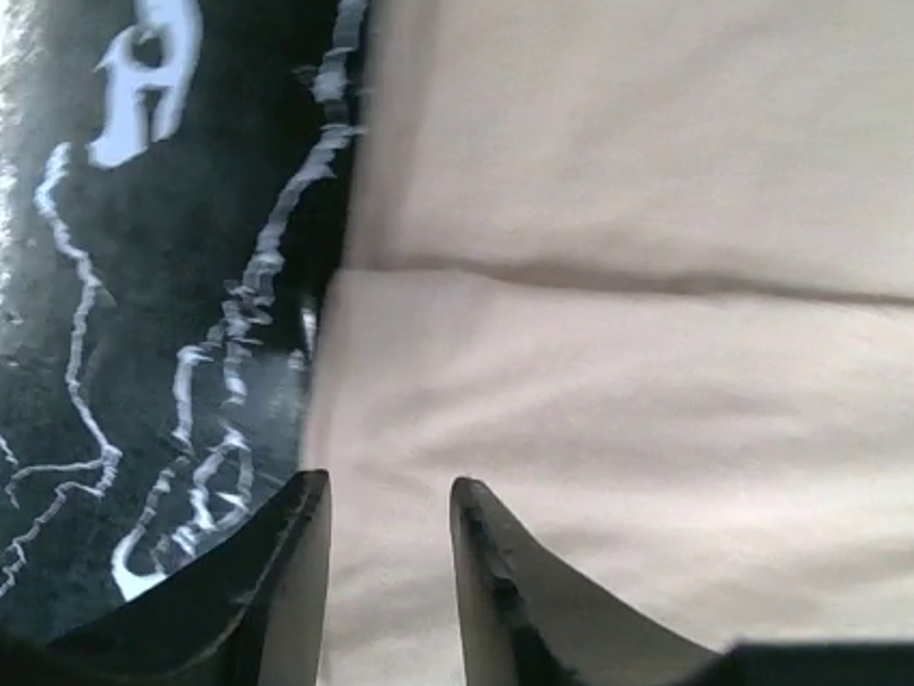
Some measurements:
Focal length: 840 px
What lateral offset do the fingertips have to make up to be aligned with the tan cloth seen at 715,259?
Right by 67 millimeters

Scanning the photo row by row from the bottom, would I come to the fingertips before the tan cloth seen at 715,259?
Yes

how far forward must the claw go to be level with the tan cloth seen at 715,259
52 millimeters

